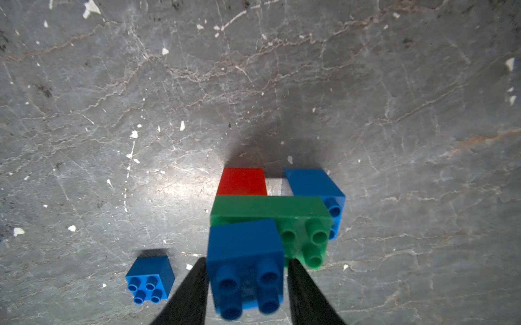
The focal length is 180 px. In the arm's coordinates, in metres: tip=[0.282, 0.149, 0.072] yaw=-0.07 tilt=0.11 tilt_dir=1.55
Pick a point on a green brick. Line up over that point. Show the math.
Green brick: pixel (301, 215)
Spot straight below the gripper: (252, 266)
Offset right in the picture ~ 0.024 m
Offset up in the picture ~ 0.026 m
Picture right, in the arm's axes = (cos(yaw), sin(yaw)) = (cos(-0.07), sin(-0.07)) = (0.998, -0.070)
Picture up, in the arm's axes = (-sin(yaw), cos(yaw)) = (0.070, 0.998)
Move = offset right * picture right + offset up * picture up = 0.024 * (0.998, -0.070) + 0.026 * (0.070, 0.998) = (0.026, 0.024) m
New position = tip + move = (0.282, 0.149) + (0.026, 0.024) = (0.308, 0.173) m
Length of the move = sqrt(0.026**2 + 0.024**2) = 0.035 m
Lined up to begin with (within 0.02 m)? 0.035 >= 0.02, so no
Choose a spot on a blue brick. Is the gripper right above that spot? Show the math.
Blue brick: pixel (151, 278)
Spot straight below the gripper: (252, 266)
Offset right in the picture ~ -0.090 m
Offset up in the picture ~ -0.068 m
Picture right, in the arm's axes = (cos(yaw), sin(yaw)) = (cos(-0.07), sin(-0.07)) = (0.998, -0.070)
Picture up, in the arm's axes = (-sin(yaw), cos(yaw)) = (0.070, 0.998)
Move = offset right * picture right + offset up * picture up = -0.090 * (0.998, -0.070) + (-0.068) * (0.070, 0.998) = (-0.095, -0.062) m
New position = tip + move = (0.282, 0.149) + (-0.095, -0.062) = (0.187, 0.087) m
Length of the move = sqrt((-0.095)**2 + (-0.062)**2) = 0.113 m
Lined up (within 0.02 m)? 0.113 >= 0.02, so no
